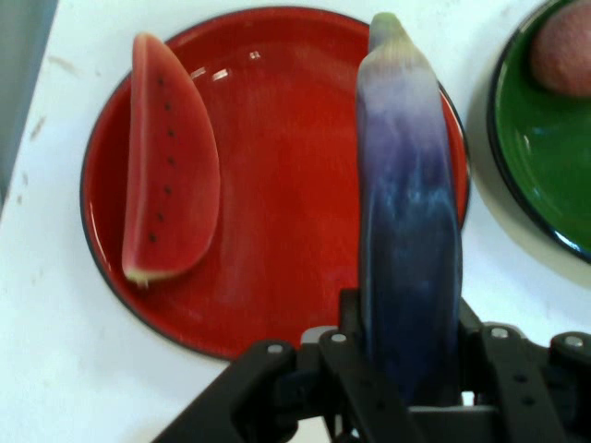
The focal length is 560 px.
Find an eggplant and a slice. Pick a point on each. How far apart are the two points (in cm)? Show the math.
Eggplant: pixel (406, 239), depth ~ 14.9 cm
Slice: pixel (171, 208), depth ~ 32.4 cm
Offset across the image ~ 10.3 cm
Depth offset = 32.4 - 14.9 = 17.5 cm
Total distance = sqrt(offset across the image**2 + depth offset**2) = sqrt(10.3**2 + 17.5**2) = 20.3 cm
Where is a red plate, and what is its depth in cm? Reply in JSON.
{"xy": [277, 250], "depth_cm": 37.2}
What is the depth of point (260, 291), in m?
0.364
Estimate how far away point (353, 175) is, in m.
0.384
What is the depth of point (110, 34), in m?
0.432
